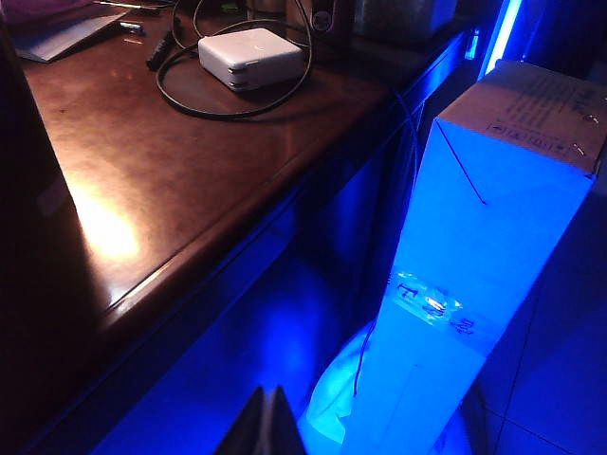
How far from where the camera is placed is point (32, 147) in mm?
219

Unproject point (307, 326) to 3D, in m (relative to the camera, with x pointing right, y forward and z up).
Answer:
(-0.002, 0.769, -0.179)

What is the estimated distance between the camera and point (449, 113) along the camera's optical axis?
1.086ft

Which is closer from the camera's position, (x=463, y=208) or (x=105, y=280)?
(x=105, y=280)

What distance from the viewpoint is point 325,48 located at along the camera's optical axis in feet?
1.531

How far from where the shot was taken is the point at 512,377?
112.6 cm

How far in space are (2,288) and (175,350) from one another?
9.5cm

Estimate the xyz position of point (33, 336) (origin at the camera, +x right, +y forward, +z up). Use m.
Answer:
(-0.131, 0.206, -0.053)

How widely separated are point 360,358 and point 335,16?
2.138ft

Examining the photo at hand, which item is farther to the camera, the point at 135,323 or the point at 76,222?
the point at 76,222

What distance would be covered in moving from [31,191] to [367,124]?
268 mm

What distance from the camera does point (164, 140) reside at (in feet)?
1.114

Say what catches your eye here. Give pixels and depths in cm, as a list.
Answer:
- white adapter (251, 57): 40.0 cm
- tall cardboard box (503, 238): 34.1 cm

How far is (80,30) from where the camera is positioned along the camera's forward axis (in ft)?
1.585

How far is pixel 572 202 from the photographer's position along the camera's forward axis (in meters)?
0.296

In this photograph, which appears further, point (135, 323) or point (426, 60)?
point (426, 60)

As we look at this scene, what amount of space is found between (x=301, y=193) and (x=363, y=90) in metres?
0.161

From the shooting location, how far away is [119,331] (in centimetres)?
21.2
